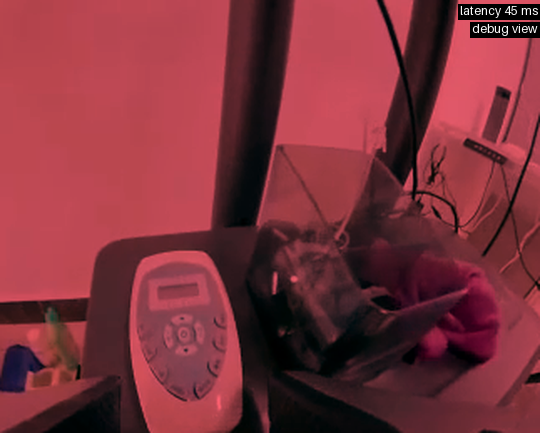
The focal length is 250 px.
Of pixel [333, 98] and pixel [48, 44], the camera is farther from pixel [333, 98].
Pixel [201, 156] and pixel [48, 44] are forty-three centimetres apart.
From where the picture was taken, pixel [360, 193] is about seventeen centimetres away.
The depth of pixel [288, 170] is thirteen centimetres.
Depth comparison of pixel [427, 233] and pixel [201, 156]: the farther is pixel [201, 156].
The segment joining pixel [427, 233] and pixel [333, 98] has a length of sixty centimetres.
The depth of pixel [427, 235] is thirteen centimetres.
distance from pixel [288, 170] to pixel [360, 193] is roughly six centimetres
